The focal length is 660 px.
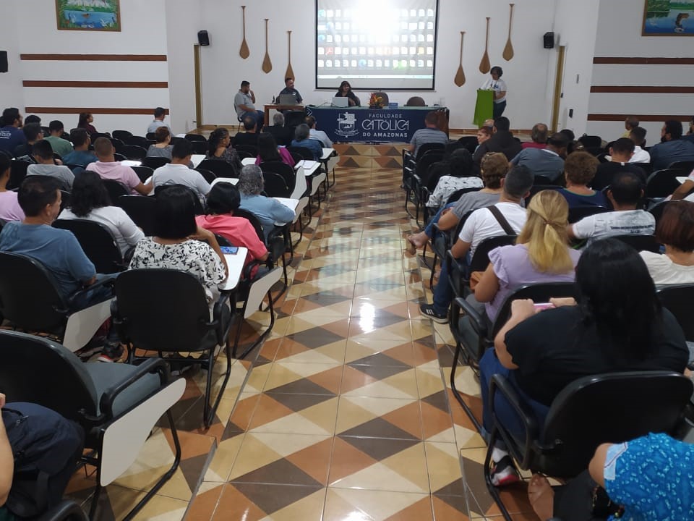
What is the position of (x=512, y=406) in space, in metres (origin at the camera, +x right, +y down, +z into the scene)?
(0.56, 0.49, 2.26)

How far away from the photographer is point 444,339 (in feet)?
13.9

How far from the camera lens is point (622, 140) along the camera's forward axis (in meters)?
5.68

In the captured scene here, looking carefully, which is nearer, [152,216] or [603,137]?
[152,216]

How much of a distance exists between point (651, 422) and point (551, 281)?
33.1 inches

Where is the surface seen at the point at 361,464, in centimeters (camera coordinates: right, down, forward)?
(6, 88, 285)

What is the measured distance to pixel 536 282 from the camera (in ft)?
8.93

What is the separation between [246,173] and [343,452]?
2.15 metres

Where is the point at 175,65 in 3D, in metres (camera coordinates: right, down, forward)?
(-3.34, -3.79, 12.68)

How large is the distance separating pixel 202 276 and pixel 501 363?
1.41 m

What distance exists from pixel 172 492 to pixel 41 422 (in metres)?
0.98

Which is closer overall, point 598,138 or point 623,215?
point 623,215

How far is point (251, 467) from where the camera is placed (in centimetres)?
281

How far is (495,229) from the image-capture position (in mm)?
3572

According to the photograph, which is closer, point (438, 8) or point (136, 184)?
point (136, 184)

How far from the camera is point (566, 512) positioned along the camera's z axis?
1873mm

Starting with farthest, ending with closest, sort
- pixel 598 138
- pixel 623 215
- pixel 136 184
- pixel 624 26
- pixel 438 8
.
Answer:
pixel 438 8 > pixel 624 26 > pixel 598 138 > pixel 136 184 > pixel 623 215

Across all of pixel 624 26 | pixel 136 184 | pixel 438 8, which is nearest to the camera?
pixel 136 184

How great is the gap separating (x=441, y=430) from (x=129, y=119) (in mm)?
11051

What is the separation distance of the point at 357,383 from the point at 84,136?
3.99 meters

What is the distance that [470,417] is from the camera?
3238 millimetres

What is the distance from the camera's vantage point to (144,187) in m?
5.25

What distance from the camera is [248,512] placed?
252cm
